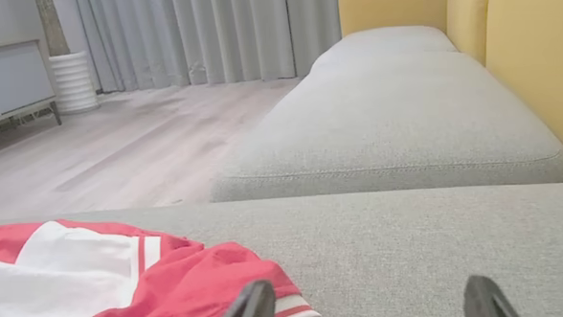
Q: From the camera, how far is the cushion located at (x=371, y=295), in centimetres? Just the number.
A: 29
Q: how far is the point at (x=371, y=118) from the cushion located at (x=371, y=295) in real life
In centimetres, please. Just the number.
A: 56
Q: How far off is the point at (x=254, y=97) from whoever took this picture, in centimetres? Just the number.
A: 331
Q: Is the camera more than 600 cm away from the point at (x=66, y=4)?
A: no
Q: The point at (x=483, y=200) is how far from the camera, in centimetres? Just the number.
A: 42
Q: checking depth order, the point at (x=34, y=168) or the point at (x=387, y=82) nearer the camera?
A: point at (x=387, y=82)
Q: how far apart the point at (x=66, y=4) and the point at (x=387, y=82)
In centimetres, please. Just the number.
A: 360
